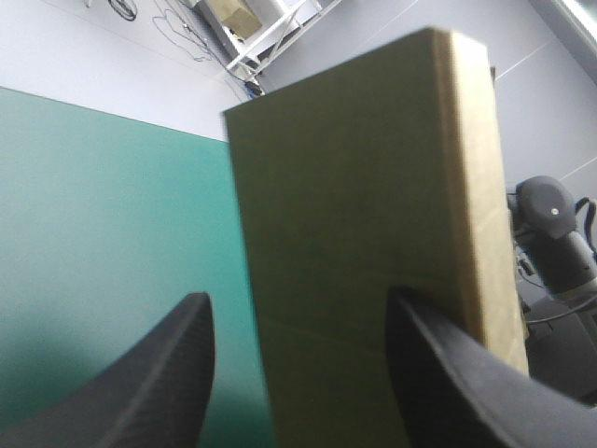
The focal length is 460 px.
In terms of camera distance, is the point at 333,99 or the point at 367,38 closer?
the point at 333,99

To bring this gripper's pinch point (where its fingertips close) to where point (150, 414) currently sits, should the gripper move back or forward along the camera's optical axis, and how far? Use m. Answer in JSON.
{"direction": "back", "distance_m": 0.045}

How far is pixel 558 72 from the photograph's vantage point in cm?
174.6

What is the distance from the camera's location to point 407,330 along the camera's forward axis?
9.9 centimetres

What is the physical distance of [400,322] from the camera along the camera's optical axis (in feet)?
0.341

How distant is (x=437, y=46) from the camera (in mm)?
102

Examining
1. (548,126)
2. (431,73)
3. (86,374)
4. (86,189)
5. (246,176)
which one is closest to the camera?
(431,73)

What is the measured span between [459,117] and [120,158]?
565mm

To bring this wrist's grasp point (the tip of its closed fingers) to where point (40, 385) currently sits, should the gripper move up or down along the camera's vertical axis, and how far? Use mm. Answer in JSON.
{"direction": "down", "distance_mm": 102}

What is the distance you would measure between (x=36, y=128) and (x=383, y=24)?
187.4 centimetres

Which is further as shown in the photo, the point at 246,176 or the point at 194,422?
the point at 246,176

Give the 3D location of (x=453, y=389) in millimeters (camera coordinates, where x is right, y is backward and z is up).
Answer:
(25, -74, -30)

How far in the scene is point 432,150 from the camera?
0.349 ft

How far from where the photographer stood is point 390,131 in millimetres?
112

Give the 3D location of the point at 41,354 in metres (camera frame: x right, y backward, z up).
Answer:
(-0.190, -0.350, -0.115)

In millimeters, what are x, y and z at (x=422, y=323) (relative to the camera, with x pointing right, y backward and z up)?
(26, -94, -25)

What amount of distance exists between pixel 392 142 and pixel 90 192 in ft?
1.538

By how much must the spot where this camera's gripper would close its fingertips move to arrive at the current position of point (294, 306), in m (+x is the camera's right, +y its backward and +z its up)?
(-0.002, -0.024, -0.001)

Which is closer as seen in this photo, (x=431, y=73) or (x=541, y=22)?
(x=431, y=73)

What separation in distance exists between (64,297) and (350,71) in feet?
1.213

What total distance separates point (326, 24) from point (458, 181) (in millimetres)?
2246

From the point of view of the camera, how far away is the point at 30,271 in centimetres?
38.7

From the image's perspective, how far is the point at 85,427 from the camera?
0.065m

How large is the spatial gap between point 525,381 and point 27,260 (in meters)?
0.412

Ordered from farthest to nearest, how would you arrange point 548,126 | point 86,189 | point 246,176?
point 548,126 → point 86,189 → point 246,176

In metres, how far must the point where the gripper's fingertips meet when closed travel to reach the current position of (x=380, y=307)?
0.021

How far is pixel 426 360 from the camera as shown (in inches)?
3.48
